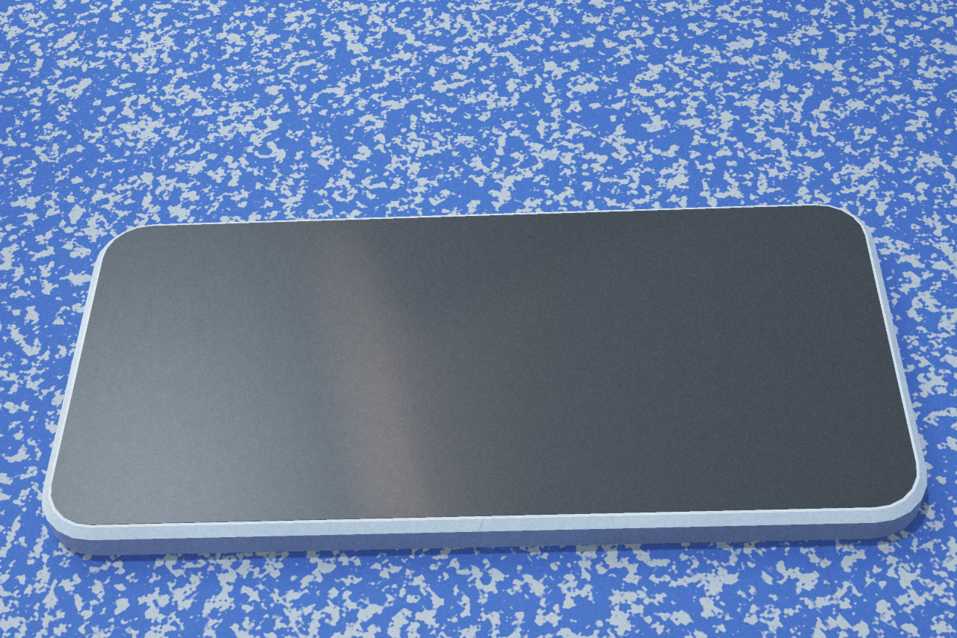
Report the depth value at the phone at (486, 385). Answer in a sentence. It's roughly 25.9 cm from the lens.
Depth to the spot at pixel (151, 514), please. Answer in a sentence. The depth is 24.5 cm.
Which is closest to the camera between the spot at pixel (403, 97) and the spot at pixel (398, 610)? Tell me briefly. The spot at pixel (398, 610).
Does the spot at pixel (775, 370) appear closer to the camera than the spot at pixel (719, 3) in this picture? Yes.
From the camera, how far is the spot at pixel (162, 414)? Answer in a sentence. Its depth is about 25.8 cm.
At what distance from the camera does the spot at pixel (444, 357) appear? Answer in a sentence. It's roughly 26.3 cm from the lens.
